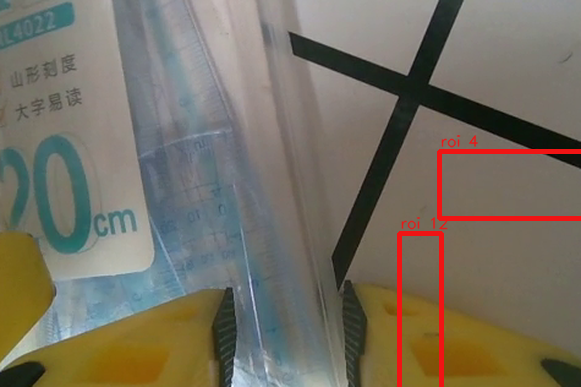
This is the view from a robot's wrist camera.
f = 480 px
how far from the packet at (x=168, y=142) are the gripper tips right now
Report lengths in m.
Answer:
about 0.044 meters
